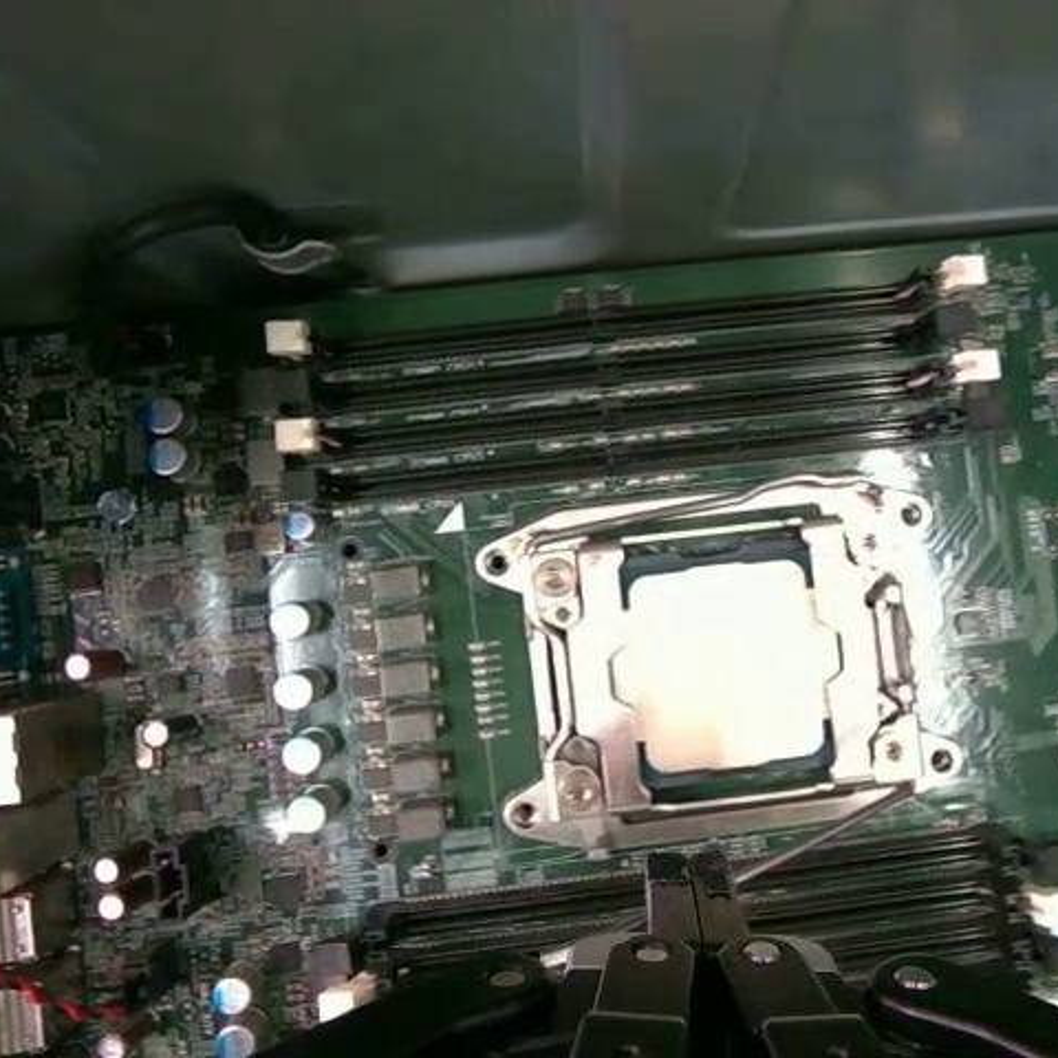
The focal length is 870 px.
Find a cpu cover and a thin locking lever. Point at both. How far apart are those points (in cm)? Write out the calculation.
Cpu cover: pixel (587, 691), depth: about 18.7 cm
Thin locking lever: pixel (816, 834), depth: about 19.3 cm
Gap in the image plane: about 6.0 cm
Depth gap = 19.3 - 18.7 = 0.6 cm
Straight-line distance = sqrt(gap in the image plane^2 + depth gap^2) = sqrt(6.0^2 + 0.6^2) = 6.0 cm
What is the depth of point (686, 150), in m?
0.154
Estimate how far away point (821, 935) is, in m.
0.190
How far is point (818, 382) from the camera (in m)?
0.196
